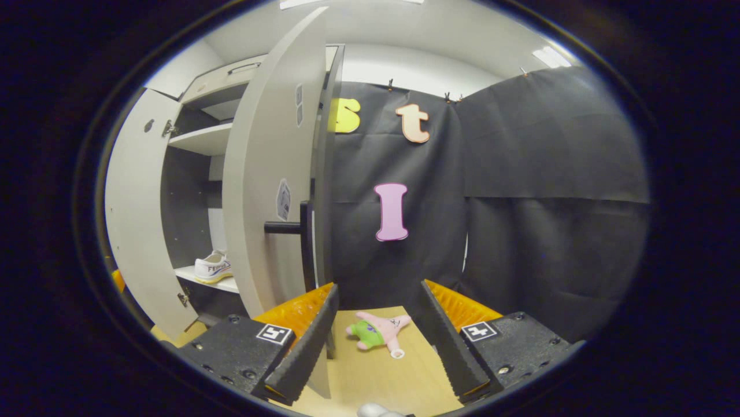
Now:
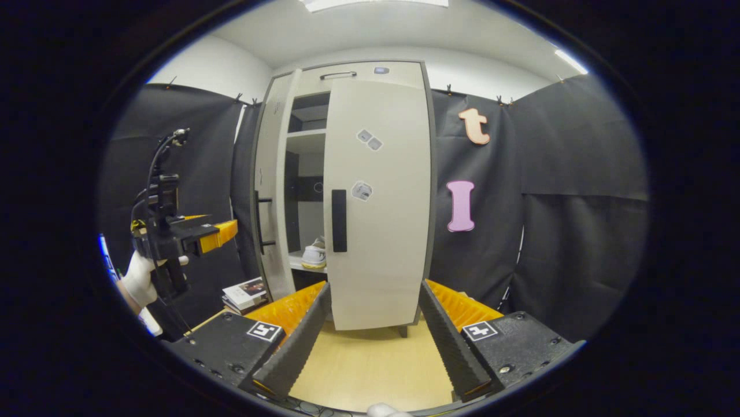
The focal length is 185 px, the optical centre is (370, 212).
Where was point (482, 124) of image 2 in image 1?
[422, 121]
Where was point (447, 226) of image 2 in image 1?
[375, 235]
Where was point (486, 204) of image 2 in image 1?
[423, 209]
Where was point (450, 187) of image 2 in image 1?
[378, 191]
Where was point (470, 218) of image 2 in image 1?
[403, 225]
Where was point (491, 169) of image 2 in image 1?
[429, 171]
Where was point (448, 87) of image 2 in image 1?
[390, 82]
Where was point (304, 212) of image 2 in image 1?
[214, 220]
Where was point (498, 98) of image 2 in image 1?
[446, 95]
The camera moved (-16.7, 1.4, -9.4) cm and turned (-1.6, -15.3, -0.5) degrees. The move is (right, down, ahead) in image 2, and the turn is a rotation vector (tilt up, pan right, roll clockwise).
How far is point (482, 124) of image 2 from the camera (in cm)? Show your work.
In image 1: (422, 121)
Lens distortion: too large to triangulate
Depth ≈ 86.9 cm
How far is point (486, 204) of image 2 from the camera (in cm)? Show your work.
In image 1: (423, 209)
Lens distortion: too large to triangulate
Depth ≈ 93.1 cm
